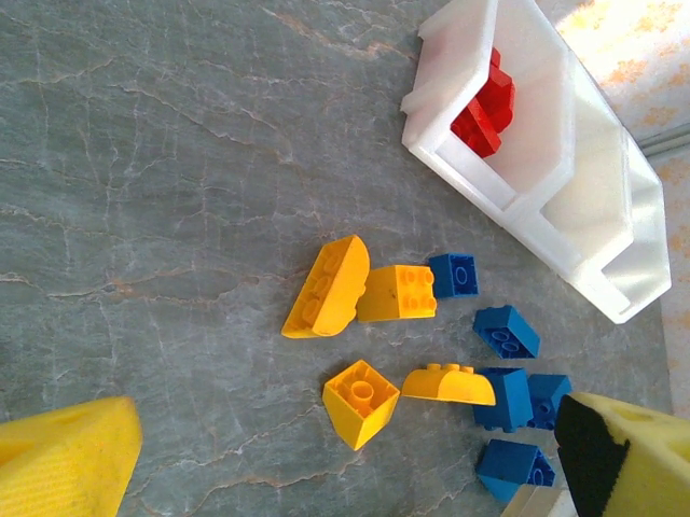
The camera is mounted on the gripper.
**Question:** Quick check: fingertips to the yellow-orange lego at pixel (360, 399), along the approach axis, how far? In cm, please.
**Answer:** about 11.0 centimetres

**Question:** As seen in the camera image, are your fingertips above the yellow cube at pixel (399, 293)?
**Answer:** no

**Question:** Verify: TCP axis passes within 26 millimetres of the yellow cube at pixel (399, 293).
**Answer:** no

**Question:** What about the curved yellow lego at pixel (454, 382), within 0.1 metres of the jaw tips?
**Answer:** no

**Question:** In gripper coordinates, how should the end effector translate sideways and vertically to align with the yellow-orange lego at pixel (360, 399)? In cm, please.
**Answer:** right by 0.9 centimetres, down by 10.1 centimetres

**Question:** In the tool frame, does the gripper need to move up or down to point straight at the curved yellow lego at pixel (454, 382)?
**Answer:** down

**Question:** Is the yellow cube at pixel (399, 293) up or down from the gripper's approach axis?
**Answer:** down

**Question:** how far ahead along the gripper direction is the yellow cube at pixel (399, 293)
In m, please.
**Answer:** about 0.146 metres

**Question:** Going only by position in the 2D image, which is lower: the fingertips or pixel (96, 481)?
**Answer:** pixel (96, 481)

